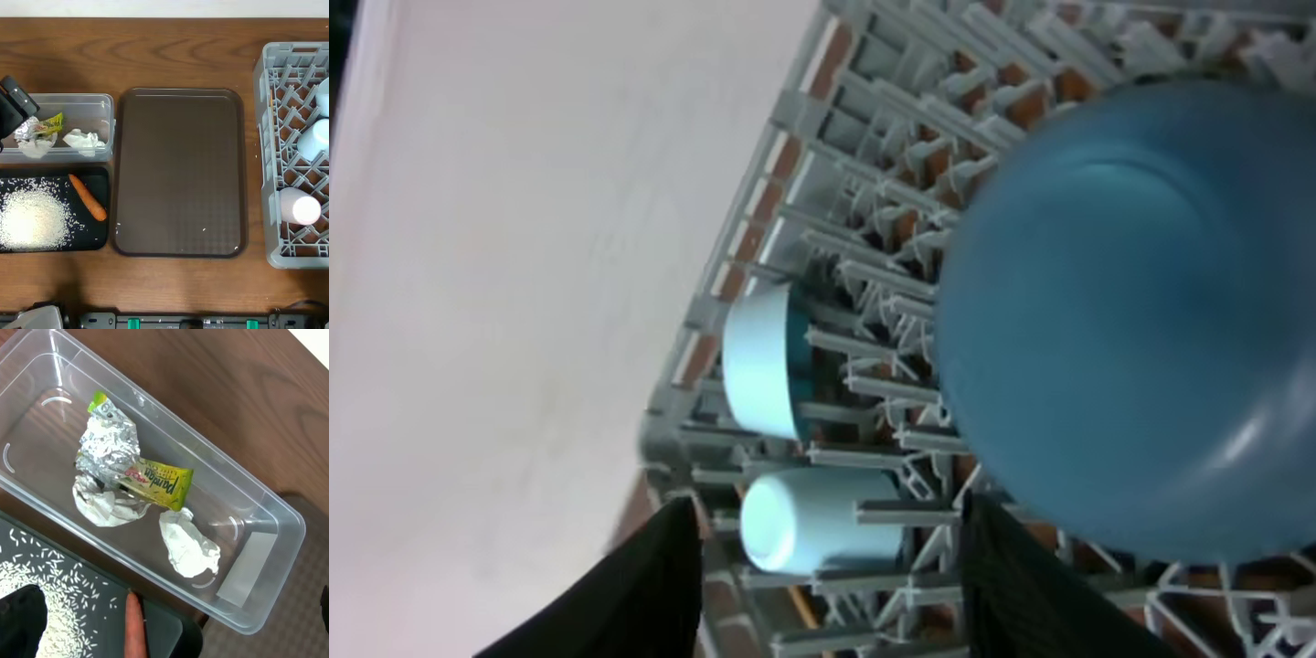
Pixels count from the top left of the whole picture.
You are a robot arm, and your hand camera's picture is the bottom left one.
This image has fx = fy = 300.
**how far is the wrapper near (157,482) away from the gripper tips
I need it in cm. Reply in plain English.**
Looks like 23.2 cm.

